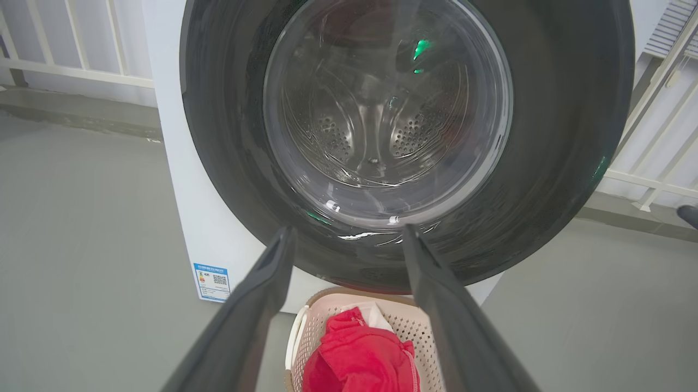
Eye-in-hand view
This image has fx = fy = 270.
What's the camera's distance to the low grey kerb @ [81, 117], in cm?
95.6
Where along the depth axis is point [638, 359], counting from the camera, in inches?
29.7
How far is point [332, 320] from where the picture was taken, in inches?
21.1
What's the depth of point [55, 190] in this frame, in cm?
71.3
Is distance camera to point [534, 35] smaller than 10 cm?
no
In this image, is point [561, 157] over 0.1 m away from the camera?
yes
